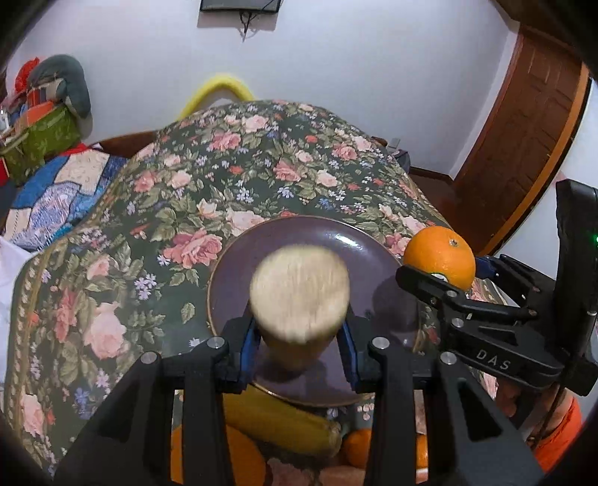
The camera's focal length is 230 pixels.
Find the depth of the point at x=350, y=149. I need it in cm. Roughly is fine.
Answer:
Somewhere near 48 centimeters.
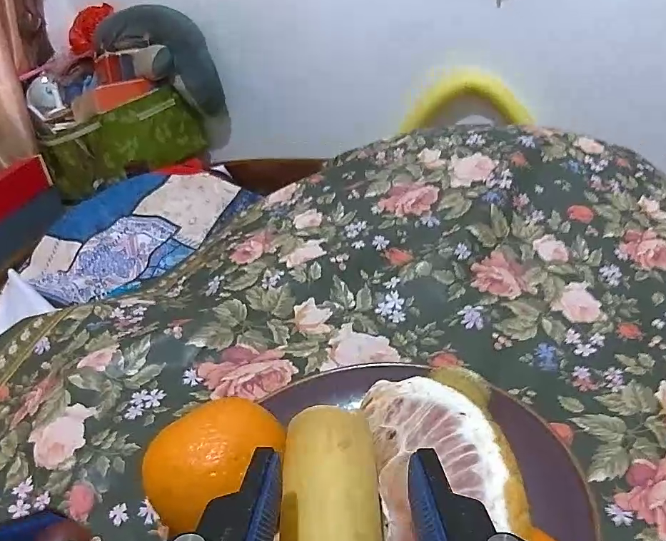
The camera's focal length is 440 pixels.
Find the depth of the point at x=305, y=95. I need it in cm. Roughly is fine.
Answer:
Somewhere near 144 centimeters.
